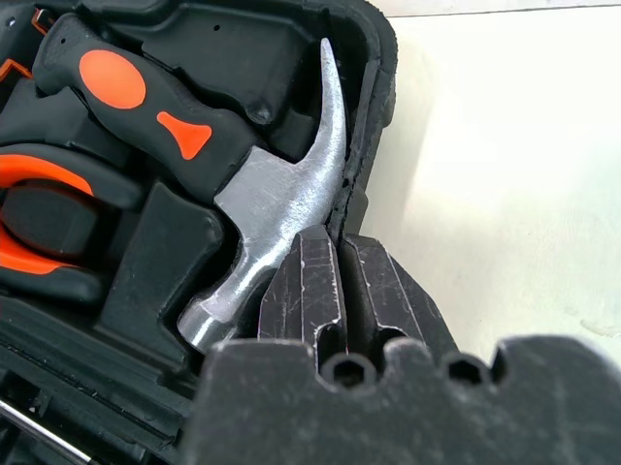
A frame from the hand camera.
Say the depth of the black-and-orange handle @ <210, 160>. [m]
The distance between the lens and the black-and-orange handle @ <210, 160> is 0.117 metres.
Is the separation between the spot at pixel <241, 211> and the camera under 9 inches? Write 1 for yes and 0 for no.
1
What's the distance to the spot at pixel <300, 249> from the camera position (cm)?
From the lens, the spot at pixel <300, 249> is about 9.1 centimetres away.
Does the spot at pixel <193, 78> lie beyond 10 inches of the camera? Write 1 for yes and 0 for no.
0
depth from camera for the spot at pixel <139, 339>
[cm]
From where the picture was taken, the spot at pixel <139, 339> is about 11.3 centimetres away.
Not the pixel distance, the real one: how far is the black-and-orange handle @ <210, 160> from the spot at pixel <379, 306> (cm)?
As the crow flies, the black-and-orange handle @ <210, 160> to the spot at pixel <379, 306> is 7.4 centimetres.
